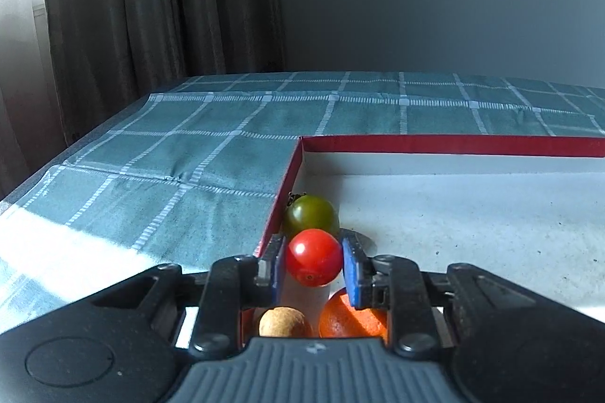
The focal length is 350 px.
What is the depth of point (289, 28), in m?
1.23
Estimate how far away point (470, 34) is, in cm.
97.9
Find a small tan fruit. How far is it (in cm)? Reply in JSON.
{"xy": [281, 322], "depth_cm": 13.7}
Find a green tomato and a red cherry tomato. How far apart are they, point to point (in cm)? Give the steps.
Green tomato: pixel (310, 211), depth ≈ 19.9 cm
Red cherry tomato: pixel (313, 254), depth ≈ 12.4 cm
Offset in the image plane ≈ 0.5 cm
Depth offset = 19.9 - 12.4 = 7.5 cm
Total distance = √(offset in the image plane² + depth offset²) = √(0.5² + 7.5²) = 7.5 cm
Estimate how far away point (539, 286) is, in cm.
16.5
